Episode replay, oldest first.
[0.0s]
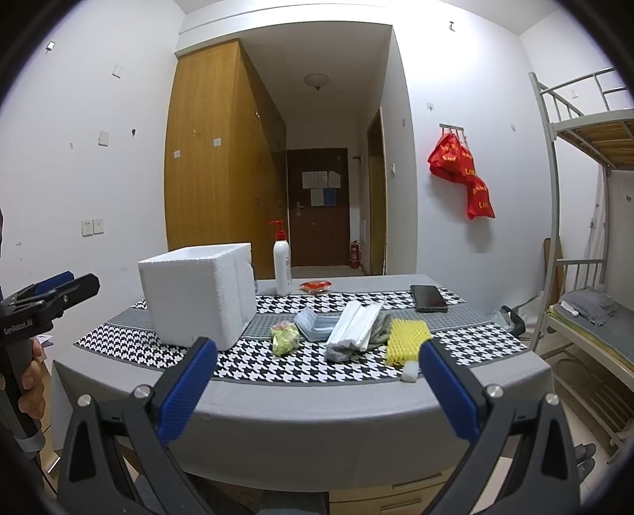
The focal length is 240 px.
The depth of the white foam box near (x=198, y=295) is 14 inches.
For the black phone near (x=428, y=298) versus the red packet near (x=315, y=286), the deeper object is the red packet.
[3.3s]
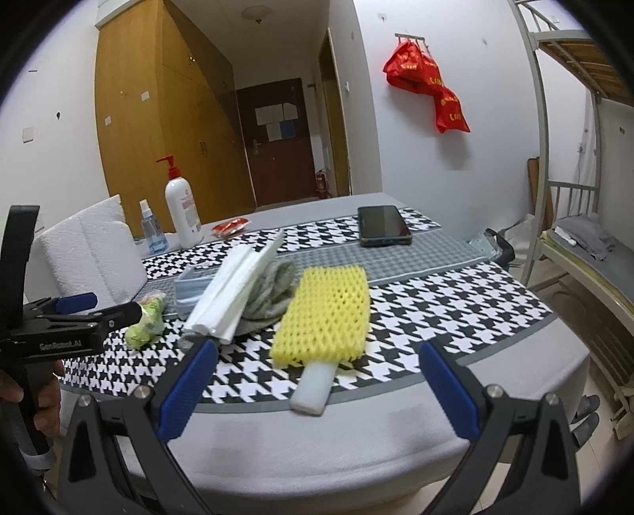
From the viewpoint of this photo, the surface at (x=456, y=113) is 40 inches away.
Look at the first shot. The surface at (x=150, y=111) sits 47 inches from the camera.
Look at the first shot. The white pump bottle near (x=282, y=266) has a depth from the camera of 25 inches.
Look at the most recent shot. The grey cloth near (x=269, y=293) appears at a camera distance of 8 inches.
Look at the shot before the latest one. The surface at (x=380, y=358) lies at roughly 14 inches from the camera.
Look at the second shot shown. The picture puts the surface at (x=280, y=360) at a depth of 7 inches.
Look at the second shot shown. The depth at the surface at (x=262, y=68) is 109 inches.
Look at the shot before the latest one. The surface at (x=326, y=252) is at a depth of 166 inches.
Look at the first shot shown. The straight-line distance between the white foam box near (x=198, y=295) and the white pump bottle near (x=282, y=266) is 12 inches.
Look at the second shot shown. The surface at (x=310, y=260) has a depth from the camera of 13 inches.
